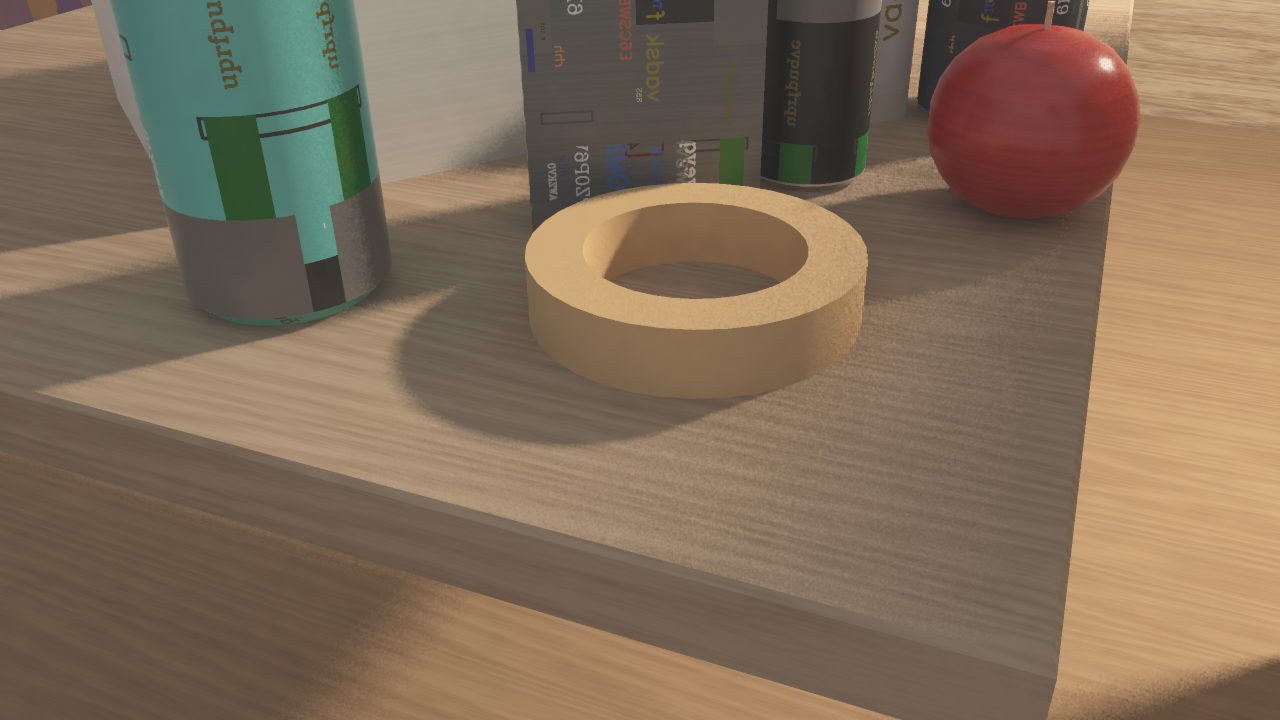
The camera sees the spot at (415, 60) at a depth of 46 cm.
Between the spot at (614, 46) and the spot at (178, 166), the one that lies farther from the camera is the spot at (614, 46).
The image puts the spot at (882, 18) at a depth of 52 cm.
